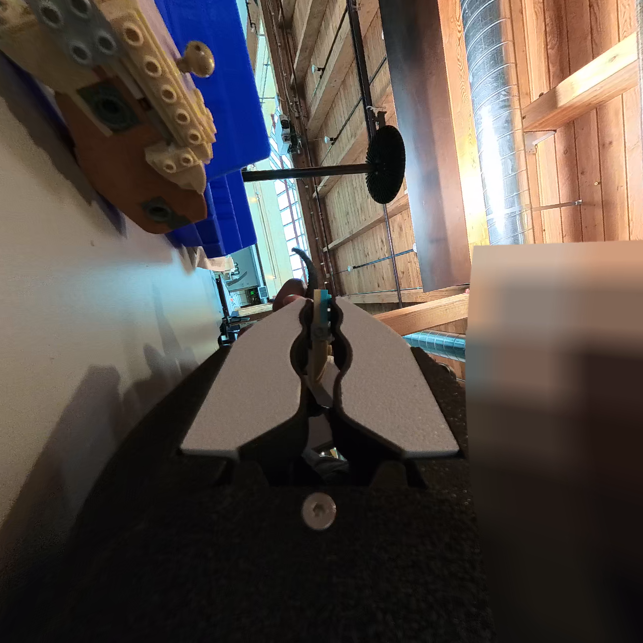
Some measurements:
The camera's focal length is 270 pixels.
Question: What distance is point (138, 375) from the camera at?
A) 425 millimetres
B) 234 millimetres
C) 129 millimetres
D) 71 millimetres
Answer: C) 129 millimetres

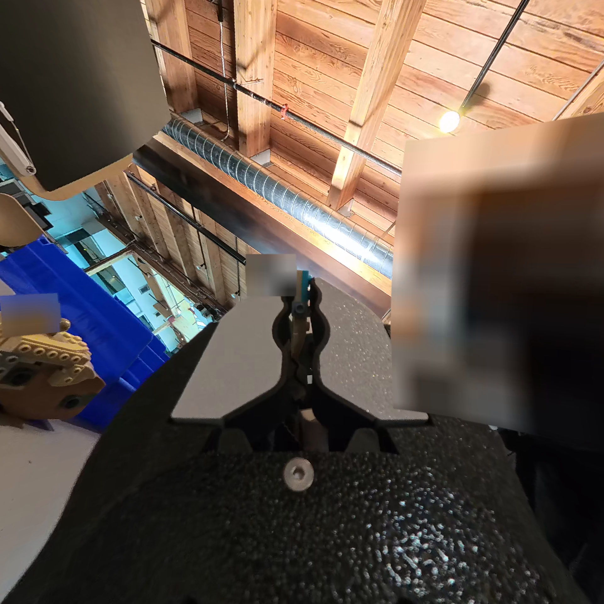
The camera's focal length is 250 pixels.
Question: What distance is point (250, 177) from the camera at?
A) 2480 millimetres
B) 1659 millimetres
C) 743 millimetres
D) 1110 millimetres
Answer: A) 2480 millimetres

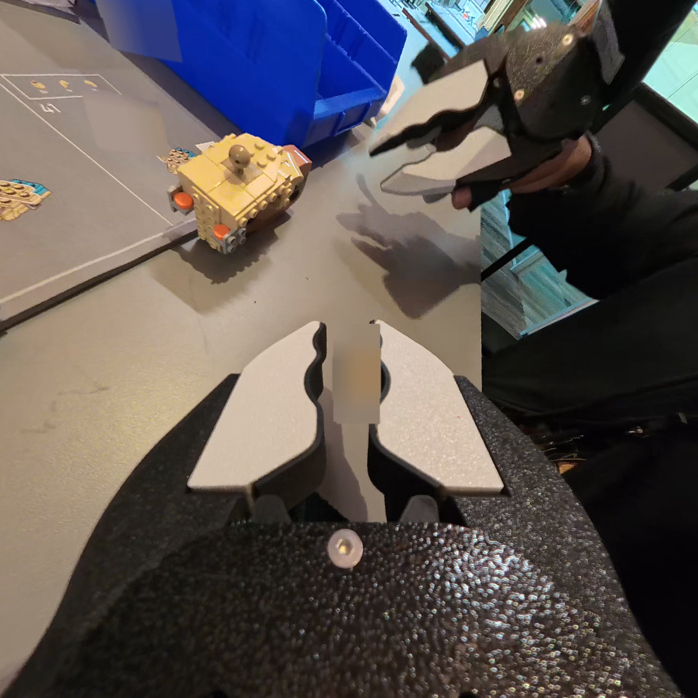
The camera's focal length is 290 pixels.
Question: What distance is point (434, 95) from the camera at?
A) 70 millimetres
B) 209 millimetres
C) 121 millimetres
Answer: B) 209 millimetres

